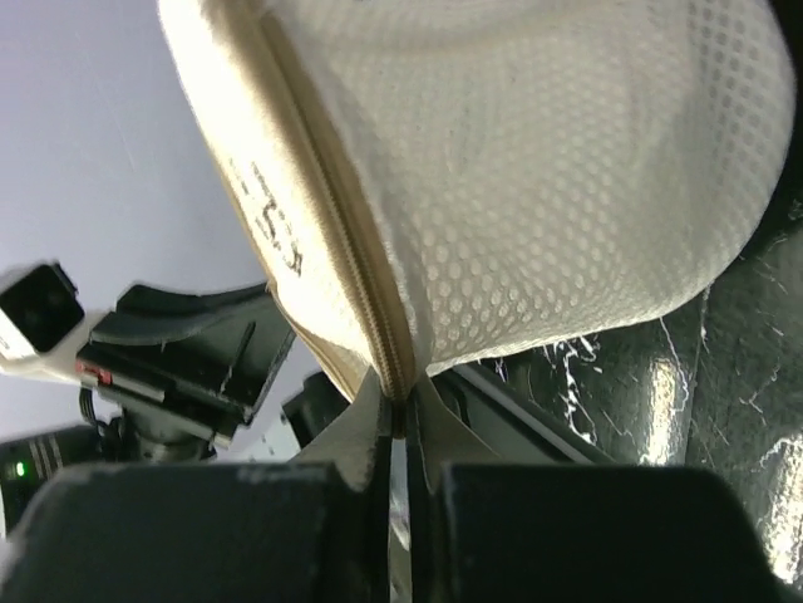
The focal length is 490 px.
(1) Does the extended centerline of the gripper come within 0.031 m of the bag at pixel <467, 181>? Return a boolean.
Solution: false
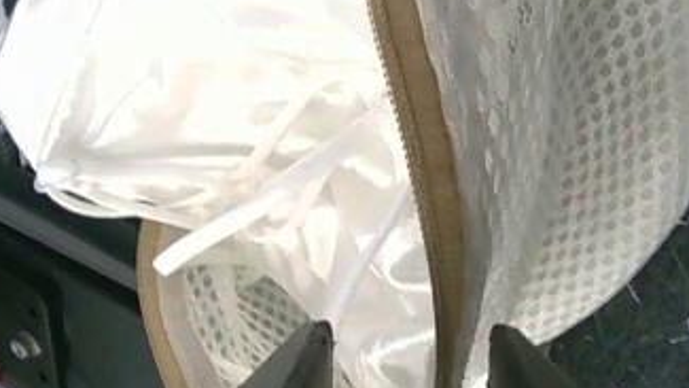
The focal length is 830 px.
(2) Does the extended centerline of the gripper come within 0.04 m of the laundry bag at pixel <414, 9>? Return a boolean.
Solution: false
